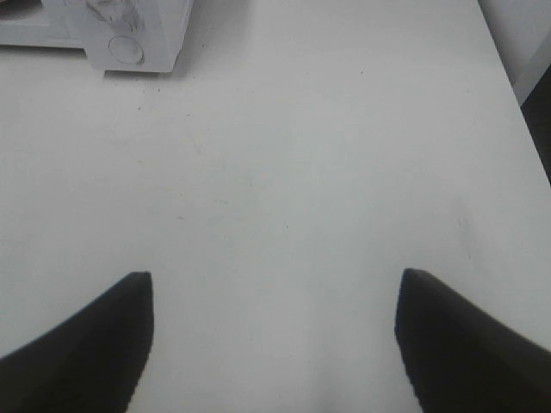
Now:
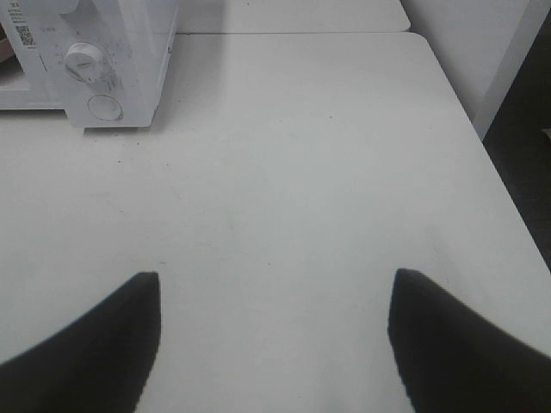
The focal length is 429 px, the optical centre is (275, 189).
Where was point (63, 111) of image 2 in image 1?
[82, 50]
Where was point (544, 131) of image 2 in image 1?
out of view
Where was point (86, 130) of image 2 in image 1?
[106, 72]
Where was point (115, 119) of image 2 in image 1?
[136, 62]
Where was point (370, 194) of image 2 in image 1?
[397, 159]
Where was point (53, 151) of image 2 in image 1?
[73, 92]
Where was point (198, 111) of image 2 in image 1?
[222, 58]
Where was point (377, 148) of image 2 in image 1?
[408, 110]
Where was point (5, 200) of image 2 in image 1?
[24, 141]
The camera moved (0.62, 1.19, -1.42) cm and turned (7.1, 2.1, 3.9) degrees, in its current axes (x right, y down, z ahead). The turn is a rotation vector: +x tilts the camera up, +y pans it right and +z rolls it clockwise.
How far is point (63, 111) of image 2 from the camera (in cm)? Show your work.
Match in image 1: (82, 50)
Lens distortion: small
Without the rotation = (82, 50) rotated by (-7.1, -2.1, -3.9) degrees = (62, 118)
Shift in y = 118 - 111 = 7 px, too small to triangulate
Estimated depth ≈ 55.8 cm
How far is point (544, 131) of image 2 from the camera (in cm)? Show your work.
Match in image 1: out of view, so can't triangulate
Estimated depth ≈ 166.3 cm
